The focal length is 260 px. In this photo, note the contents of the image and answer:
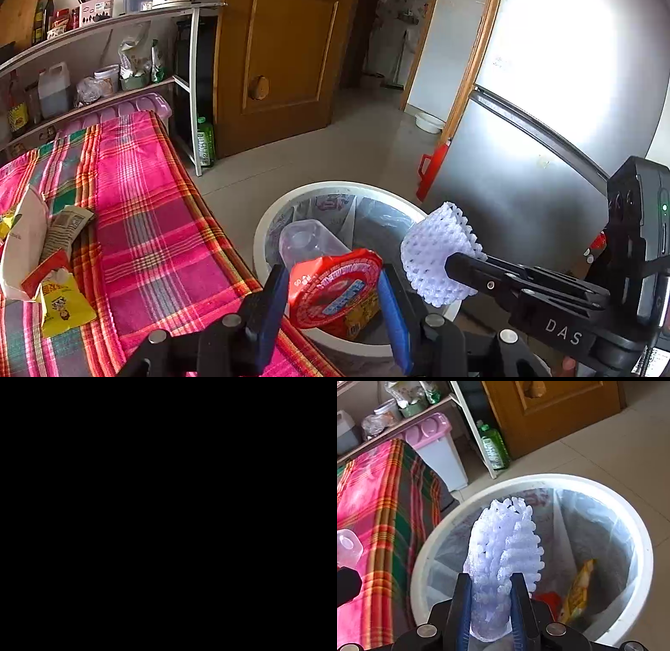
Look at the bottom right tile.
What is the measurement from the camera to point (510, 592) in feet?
0.360

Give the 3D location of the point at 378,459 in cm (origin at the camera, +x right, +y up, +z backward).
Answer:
(-24.9, 11.5, -45.8)

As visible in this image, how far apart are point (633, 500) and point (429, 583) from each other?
0.828 meters

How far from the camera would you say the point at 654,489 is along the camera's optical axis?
857 millimetres

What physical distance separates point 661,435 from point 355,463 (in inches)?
52.49

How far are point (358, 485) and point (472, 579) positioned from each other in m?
0.383

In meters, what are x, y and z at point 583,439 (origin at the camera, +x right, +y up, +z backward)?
(0.424, 0.401, -1.248)

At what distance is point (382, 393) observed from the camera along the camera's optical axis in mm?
1169

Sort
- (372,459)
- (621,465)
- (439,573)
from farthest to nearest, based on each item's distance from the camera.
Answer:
(621,465)
(372,459)
(439,573)

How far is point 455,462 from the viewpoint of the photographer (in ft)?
3.686

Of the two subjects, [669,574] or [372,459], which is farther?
[669,574]

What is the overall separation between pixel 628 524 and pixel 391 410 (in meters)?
1.239

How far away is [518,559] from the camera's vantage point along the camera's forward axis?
119 mm

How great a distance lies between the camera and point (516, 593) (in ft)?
0.329

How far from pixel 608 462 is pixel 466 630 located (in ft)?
3.677

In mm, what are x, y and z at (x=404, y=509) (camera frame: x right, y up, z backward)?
(-141, 9, -344)

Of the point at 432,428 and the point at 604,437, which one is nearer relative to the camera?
the point at 432,428

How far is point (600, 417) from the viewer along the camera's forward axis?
1.317 meters

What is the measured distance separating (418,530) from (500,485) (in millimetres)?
139

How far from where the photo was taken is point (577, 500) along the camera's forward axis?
302 millimetres

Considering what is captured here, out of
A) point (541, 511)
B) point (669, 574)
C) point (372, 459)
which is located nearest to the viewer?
point (541, 511)

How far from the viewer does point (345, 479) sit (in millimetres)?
447

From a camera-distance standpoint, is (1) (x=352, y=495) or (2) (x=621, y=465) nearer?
(1) (x=352, y=495)
